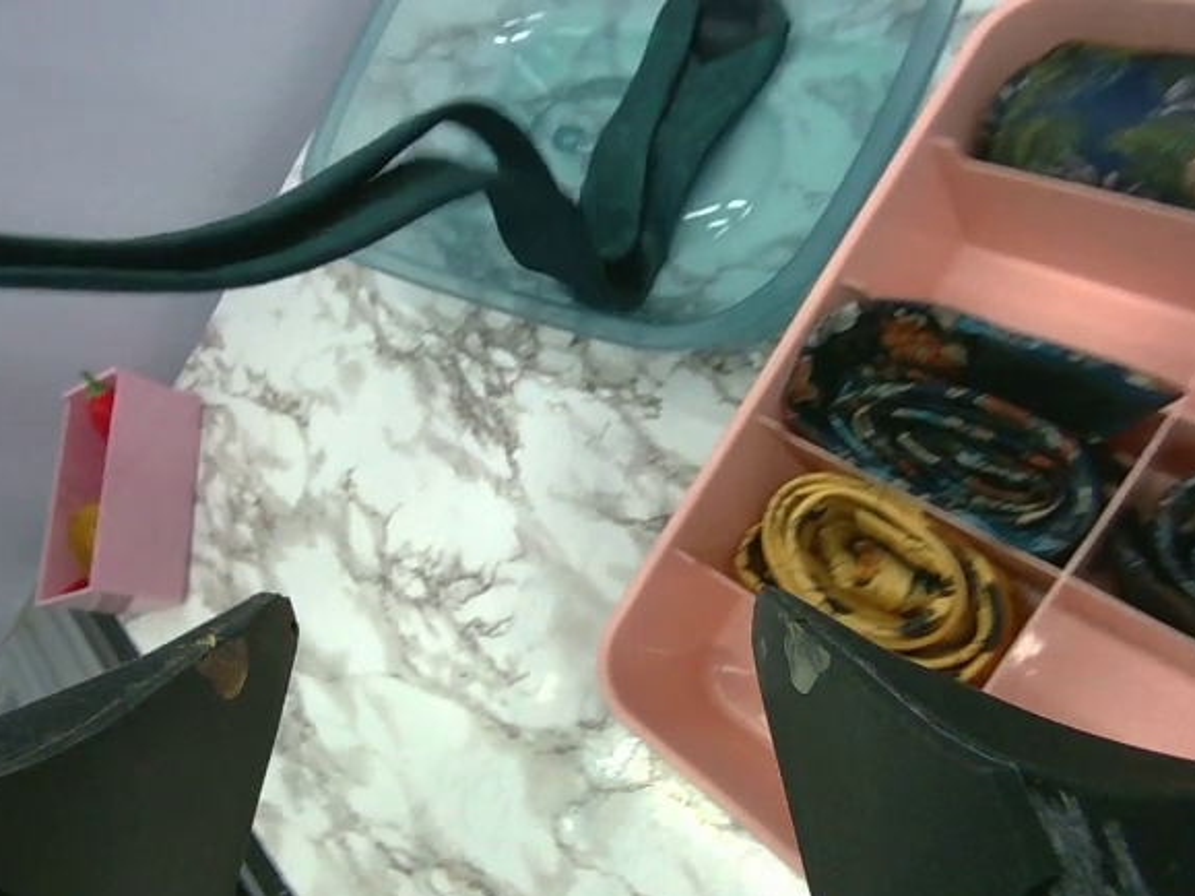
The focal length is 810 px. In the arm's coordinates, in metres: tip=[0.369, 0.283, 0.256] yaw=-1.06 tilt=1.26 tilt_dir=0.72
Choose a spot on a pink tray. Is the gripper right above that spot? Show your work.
Pink tray: at (1080, 267)
Where the gripper would land: (844, 699)
Gap right in the image ≈ 0.115 m
Gap up in the image ≈ 0.157 m
Image right, in the arm's axes = (cos(yaw), sin(yaw)) = (cos(-1.06), sin(-1.06)) = (0.489, -0.872)
Image up, in the arm's axes = (-sin(yaw), cos(yaw)) = (0.872, 0.489)
Move = gap right × image right + gap up × image up = 0.115 × (0.489, -0.872) + 0.157 × (0.872, 0.489) = (0.193, -0.024) m
Target = tip + move = (0.369, 0.283) + (0.193, -0.024) = (0.562, 0.259) m
Length of the move = √(0.193² + (-0.024)²) = 0.194 m
Lined up (within 0.02 m)? 0.194 ≥ 0.02, so no
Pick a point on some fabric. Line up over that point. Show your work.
Fabric: at (971, 413)
Where the gripper would land: (844, 699)
Gap right in the image ≈ 0.069 m
Gap up in the image ≈ 0.087 m
Image right, in the arm's axes = (cos(yaw), sin(yaw)) = (cos(-1.06), sin(-1.06)) = (0.489, -0.872)
Image up, in the arm's axes = (-sin(yaw), cos(yaw)) = (0.872, 0.489)
Move = gap right × image right + gap up × image up = 0.069 × (0.489, -0.872) + 0.087 × (0.872, 0.489) = (0.110, -0.018) m
Target = tip + move = (0.369, 0.283) + (0.110, -0.018) = (0.479, 0.265) m
Length of the move = √(0.110² + (-0.018)²) = 0.111 m
Lined up before moving (within 0.02 m)? 0.111 ≥ 0.02, so no
